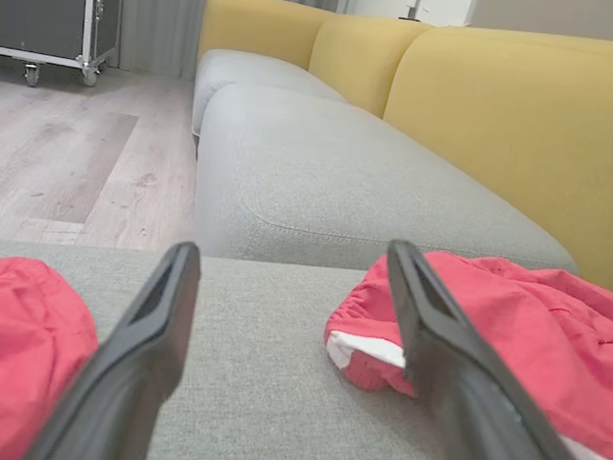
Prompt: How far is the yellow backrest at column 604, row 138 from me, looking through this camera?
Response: ~804 mm

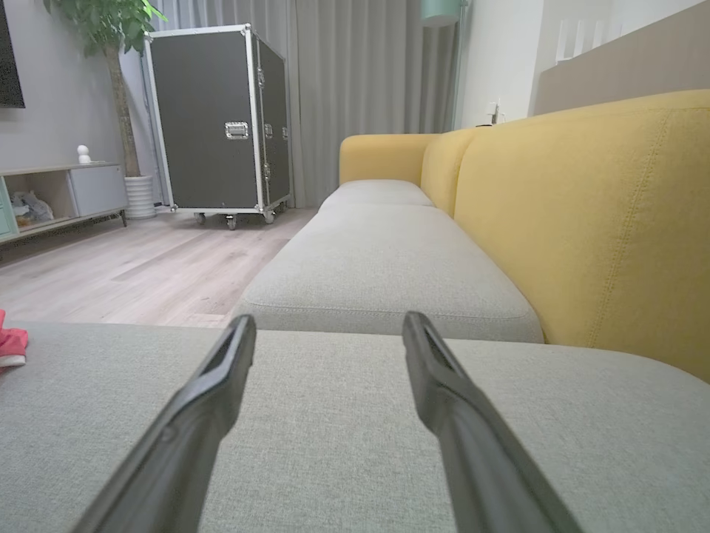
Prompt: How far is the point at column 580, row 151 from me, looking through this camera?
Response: ~650 mm

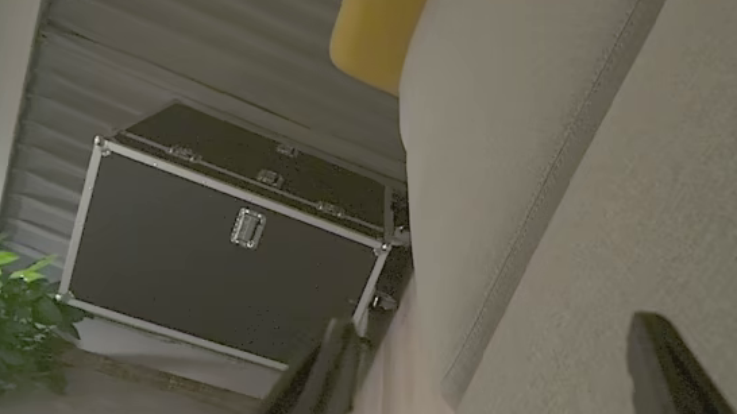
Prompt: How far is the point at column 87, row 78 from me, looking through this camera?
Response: ~3815 mm

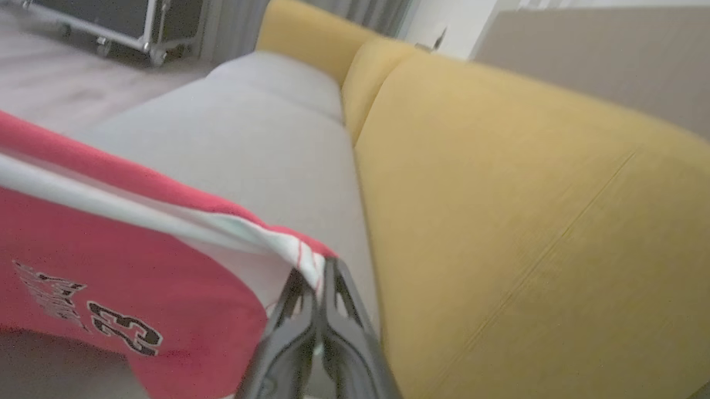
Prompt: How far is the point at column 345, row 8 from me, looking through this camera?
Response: ~3179 mm

